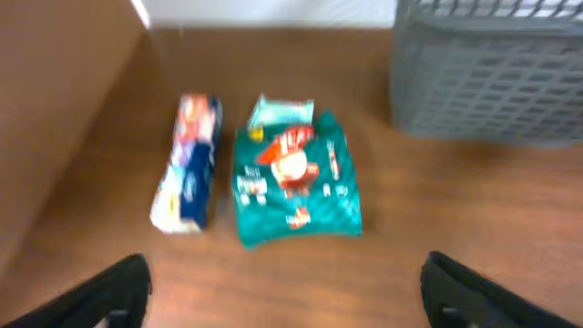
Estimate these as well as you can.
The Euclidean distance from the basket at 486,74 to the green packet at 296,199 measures 31 centimetres.
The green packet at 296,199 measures 20 centimetres across.
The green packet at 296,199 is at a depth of 46 centimetres.
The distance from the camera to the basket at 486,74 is 39 centimetres.
